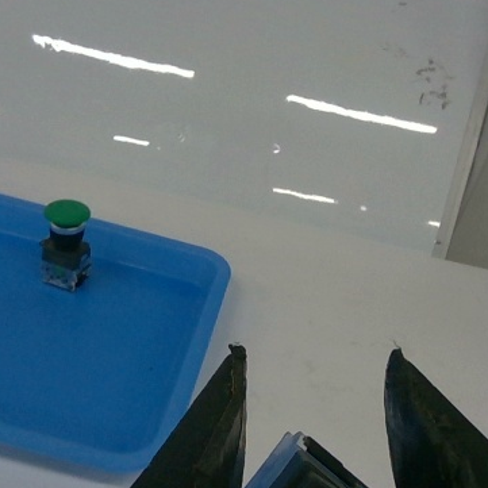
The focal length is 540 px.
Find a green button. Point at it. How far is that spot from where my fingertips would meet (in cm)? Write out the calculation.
Where the fingertips would meet: at (312, 376), depth ≈ 10.1 cm
Green button: at (68, 212), depth ≈ 46.3 cm
Forward = object depth - fingertip depth = 46.3 - 10.1 = 36.2 cm
Right of the fingertips ≈ -17.6 cm
Down from the fingertips ≈ -5.8 cm
Total distance = sqrt(forward^2 + right^2 + down^2) = sqrt(36.2^2 + (-17.6)^2 + (-5.8)^2) = 40.7 cm
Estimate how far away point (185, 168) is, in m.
0.702
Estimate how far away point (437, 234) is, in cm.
72.4
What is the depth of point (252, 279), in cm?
57.5
